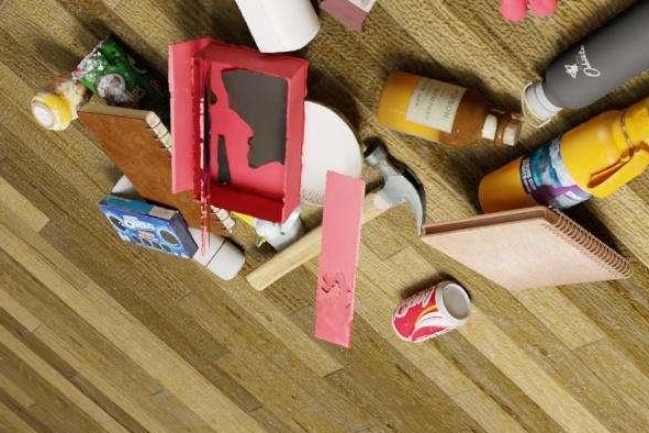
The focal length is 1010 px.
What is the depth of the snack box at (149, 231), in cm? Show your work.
Edges: (103, 213), (194, 238)
Actual size across the line of sight: about 13.8 cm
Size in the image = sqrt((194 - 103)^2 + (238 - 213)^2) = 94 px
Distance from the camera = focal length * actual size / size in the image = 1010 * 13.8 / 94 = 148.3 cm
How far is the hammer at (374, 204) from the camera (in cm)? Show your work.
Edges: (388, 151), (257, 291)
Actual size across the line of sight: about 26.0 cm
Size in the image = sqrt((388 - 257)^2 + (291 - 151)^2) = 192 px
Distance from the camera = focal length * actual size / size in the image = 1010 * 26.0 / 192 = 136.8 cm
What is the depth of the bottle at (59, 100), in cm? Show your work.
Edges: (37, 123), (80, 81)
Actual size across the line of sight: about 8.3 cm
Size in the image = sqrt((80 - 37)^2 + (123 - 81)^2) = 60 px
Distance from the camera = focal length * actual size / size in the image = 1010 * 8.3 / 60 = 139.7 cm
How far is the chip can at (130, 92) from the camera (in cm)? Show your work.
Edges: (76, 66), (172, 148)
Actual size across the line of sight: about 17.0 cm
Size in the image = sqrt((172 - 76)^2 + (148 - 66)^2) = 126 px
Distance from the camera = focal length * actual size / size in the image = 1010 * 17.0 / 126 = 136.3 cm
